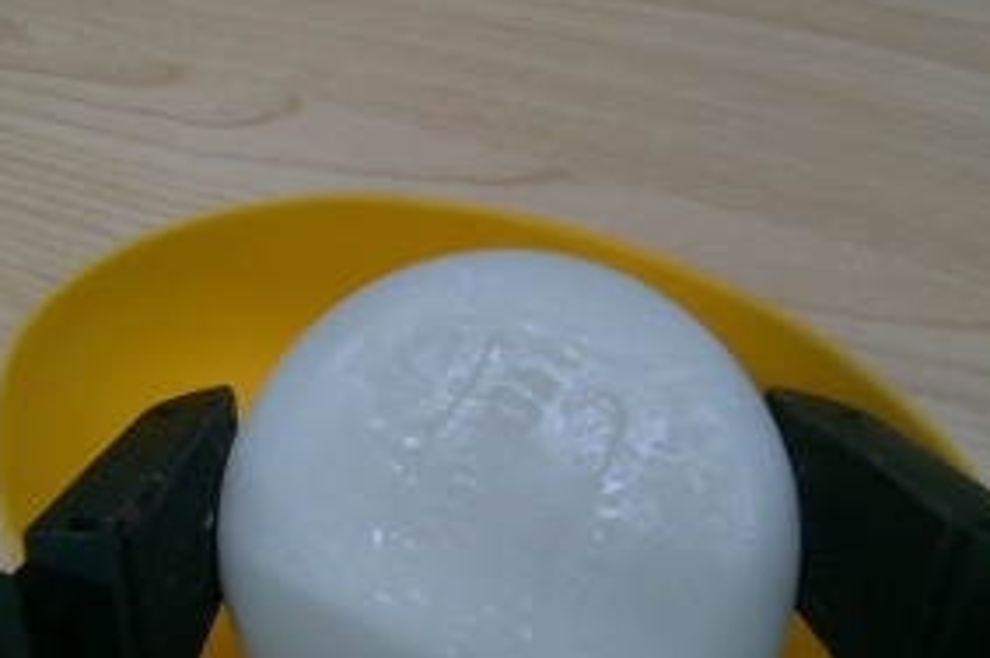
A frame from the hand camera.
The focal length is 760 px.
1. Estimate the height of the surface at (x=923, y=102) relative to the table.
approx. 0.0 inches
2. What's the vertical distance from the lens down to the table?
approx. 5.6 inches
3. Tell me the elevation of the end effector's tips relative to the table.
approx. 1.3 inches
